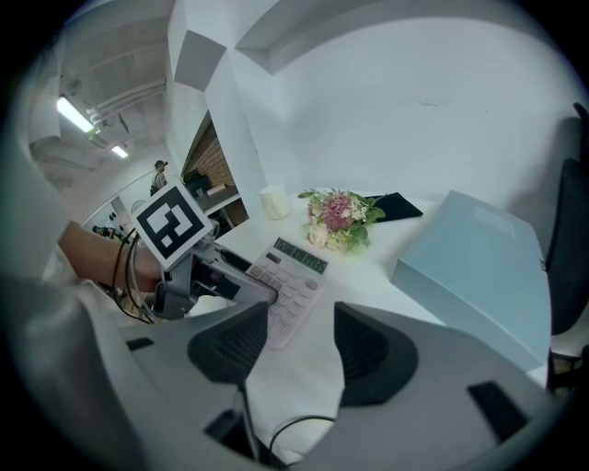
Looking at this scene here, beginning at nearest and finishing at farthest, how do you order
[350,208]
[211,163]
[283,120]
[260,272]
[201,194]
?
[260,272], [350,208], [283,120], [211,163], [201,194]

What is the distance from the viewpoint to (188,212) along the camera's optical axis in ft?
0.358

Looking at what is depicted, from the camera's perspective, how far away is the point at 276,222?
432mm

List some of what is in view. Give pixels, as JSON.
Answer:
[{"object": "box", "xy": [479, 258]}]

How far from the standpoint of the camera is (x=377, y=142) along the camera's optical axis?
390 millimetres

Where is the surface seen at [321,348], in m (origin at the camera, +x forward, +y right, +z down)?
(0.145, 0.028, 0.144)

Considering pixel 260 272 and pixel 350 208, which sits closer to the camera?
pixel 260 272

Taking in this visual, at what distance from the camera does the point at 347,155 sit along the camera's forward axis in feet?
1.598

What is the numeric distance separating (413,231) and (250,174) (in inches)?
27.78

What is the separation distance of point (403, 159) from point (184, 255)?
59.3cm

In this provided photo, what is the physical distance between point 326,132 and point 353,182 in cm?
23.5

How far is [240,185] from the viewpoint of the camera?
0.800 meters

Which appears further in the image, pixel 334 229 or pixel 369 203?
pixel 369 203

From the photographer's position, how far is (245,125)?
1.559 ft

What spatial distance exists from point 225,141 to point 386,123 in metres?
0.790

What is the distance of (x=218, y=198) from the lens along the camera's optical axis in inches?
45.84

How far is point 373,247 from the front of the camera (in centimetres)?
25.7

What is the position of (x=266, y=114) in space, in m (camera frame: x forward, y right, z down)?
(0.492, -0.146, -0.531)
